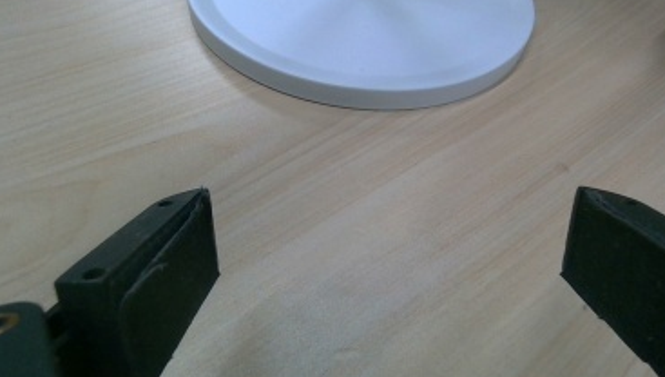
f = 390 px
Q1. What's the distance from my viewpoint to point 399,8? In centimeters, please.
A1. 22.1 centimeters

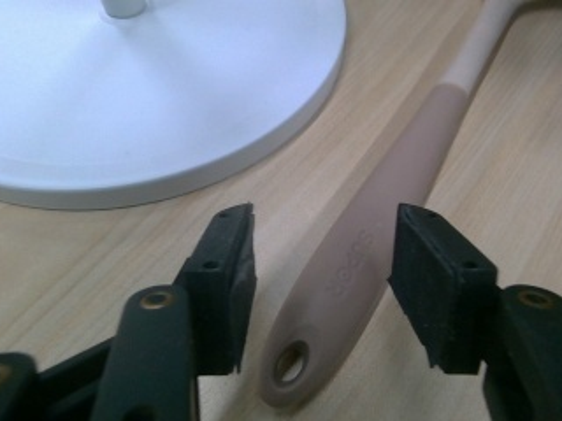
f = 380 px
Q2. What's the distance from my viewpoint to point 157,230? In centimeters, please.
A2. 13.8 centimeters

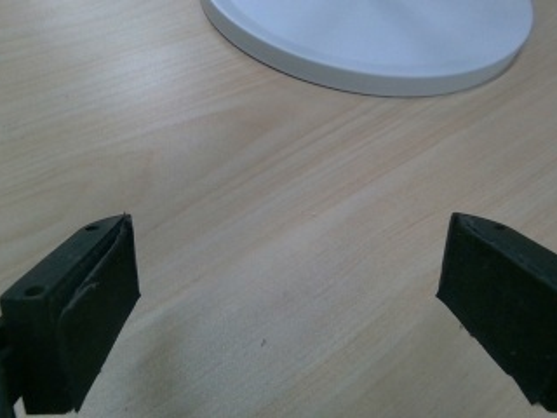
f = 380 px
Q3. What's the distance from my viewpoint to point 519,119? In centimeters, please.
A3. 20.1 centimeters

